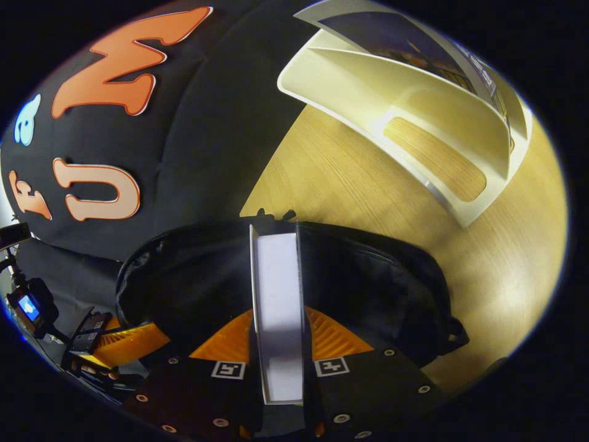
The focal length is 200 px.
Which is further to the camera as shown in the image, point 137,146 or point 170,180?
point 170,180

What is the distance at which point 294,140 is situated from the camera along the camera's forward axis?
1.591 feet

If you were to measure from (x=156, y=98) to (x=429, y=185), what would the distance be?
48.7 cm

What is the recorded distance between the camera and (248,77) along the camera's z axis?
329 mm

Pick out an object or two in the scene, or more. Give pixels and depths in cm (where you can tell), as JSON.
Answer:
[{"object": "wooden table", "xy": [491, 270]}, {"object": "cream bookshelf", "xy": [430, 116]}, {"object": "black schoolbag", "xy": [369, 282], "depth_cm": 22.2}, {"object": "book", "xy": [277, 306], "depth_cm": 11.5}]

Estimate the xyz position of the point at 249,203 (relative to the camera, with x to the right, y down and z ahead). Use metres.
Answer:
(-0.155, -0.069, 0.670)

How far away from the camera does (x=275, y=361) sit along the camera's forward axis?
99 millimetres

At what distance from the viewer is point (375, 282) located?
21.8 cm

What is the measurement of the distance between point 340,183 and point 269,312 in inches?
11.02

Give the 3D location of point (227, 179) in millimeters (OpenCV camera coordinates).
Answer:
(-204, -148, 577)

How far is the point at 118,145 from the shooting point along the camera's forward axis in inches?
11.62

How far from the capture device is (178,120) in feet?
1.115

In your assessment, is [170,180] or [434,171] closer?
[434,171]

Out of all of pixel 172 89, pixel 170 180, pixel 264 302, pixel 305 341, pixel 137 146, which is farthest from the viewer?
pixel 170 180

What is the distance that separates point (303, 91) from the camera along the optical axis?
193mm

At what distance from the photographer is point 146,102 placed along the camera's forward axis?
0.256 meters

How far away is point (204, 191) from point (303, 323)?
577 mm

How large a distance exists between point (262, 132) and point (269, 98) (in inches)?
4.45
